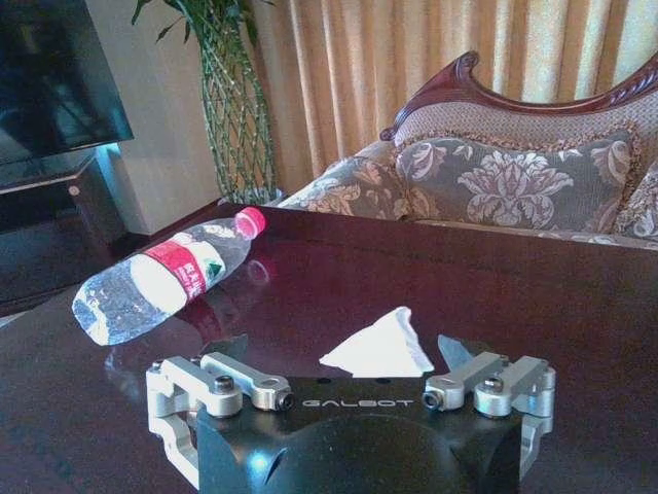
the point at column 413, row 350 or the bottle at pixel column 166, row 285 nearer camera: point at column 413, row 350
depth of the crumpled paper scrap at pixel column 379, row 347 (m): 0.266
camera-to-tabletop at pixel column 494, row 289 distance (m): 0.339
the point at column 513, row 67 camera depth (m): 1.814
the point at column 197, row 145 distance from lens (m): 2.708
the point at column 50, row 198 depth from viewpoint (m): 1.853
